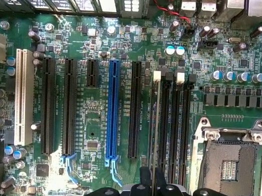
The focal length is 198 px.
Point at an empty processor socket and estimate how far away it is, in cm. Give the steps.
Position in the image: (231, 163)
Opposite edges: (203, 167), (253, 170)
Apparent span = √((253 − 203)² + (170 − 167)²) = 50 px
Real span ≈ 5.0 cm
Depth = focal length × real span ÷ apparent span = 198 × 5.0 ÷ 50 = 19.8 cm
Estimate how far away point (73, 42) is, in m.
0.186
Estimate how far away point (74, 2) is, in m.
0.165
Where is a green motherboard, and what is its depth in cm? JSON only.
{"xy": [96, 156], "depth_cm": 19.1}
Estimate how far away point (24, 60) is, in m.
0.171
